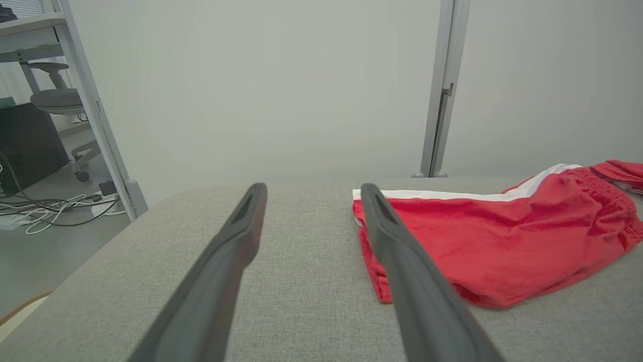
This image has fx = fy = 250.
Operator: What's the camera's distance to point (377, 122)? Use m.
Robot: 0.706 meters
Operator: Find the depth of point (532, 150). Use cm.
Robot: 71.1 centimeters
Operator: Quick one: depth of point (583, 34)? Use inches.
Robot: 22.5 inches
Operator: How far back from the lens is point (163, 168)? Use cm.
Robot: 82.2 centimeters
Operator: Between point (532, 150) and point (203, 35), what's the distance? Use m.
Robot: 0.993 meters
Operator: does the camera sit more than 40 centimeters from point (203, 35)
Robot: yes
